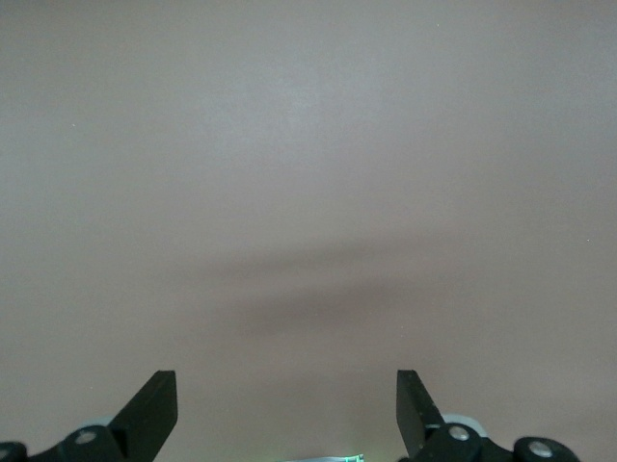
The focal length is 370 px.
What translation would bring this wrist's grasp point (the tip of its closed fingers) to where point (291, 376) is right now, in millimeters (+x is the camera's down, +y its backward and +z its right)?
(185, -487, -24)

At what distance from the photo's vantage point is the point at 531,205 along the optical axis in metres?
0.598

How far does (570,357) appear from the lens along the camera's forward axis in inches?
25.56

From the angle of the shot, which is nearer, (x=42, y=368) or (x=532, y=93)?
(x=532, y=93)

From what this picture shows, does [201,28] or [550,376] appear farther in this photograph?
[550,376]

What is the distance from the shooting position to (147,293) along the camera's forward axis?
619 mm

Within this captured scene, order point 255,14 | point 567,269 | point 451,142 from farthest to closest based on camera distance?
point 567,269, point 451,142, point 255,14

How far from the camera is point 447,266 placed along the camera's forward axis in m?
0.616

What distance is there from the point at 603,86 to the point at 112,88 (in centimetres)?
74.3

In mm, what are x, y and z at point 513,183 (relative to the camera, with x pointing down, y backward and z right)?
(-83, -591, 321)

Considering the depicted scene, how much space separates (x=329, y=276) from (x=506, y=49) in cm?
43.9

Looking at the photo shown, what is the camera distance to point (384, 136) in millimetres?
575

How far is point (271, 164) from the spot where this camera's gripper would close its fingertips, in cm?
45.4

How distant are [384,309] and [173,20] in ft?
1.812

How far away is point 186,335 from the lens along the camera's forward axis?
0.634 m

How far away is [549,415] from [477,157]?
48.9cm

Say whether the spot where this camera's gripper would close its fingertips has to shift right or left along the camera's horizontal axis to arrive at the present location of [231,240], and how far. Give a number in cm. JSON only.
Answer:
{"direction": "left", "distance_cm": 11.8}

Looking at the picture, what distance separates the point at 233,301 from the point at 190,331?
0.305ft

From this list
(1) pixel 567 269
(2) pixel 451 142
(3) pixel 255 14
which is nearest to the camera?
(3) pixel 255 14

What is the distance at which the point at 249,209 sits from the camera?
1.949 ft

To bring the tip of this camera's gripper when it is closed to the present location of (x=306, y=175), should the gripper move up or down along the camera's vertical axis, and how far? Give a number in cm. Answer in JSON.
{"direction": "up", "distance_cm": 15.5}

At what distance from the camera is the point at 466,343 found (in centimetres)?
64.3

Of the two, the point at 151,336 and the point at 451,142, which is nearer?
the point at 451,142

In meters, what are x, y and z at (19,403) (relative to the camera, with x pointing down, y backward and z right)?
(0.298, -0.655, -0.514)

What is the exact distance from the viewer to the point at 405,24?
544 millimetres

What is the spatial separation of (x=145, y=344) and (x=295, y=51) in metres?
0.535

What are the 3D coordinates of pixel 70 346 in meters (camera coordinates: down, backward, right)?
(0.191, -0.635, -0.413)
